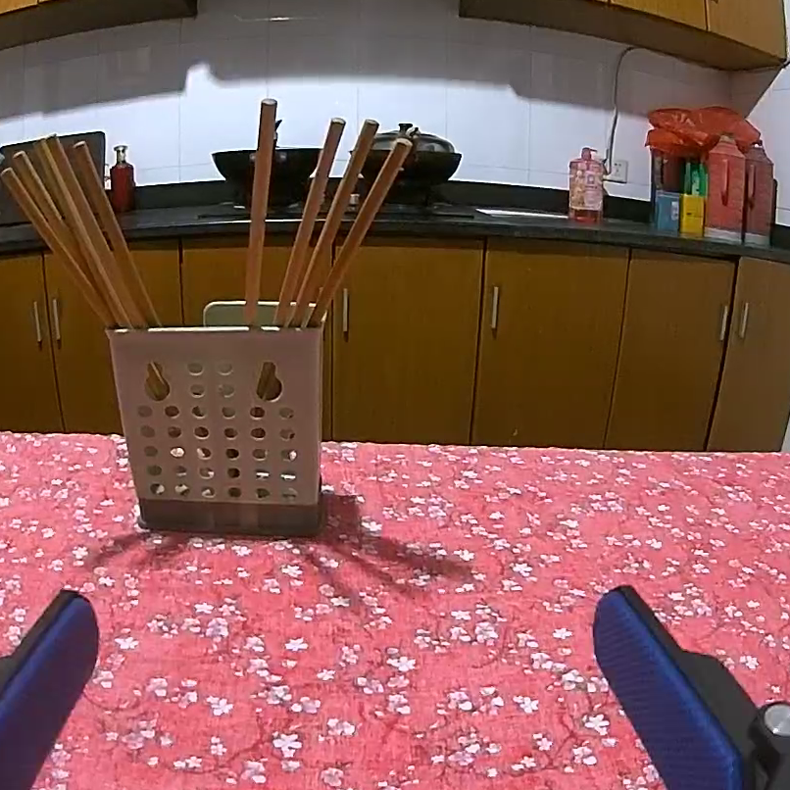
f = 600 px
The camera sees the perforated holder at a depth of 14.4 inches.
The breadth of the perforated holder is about 5.0 inches.
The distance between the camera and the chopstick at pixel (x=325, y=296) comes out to 13.1 inches.
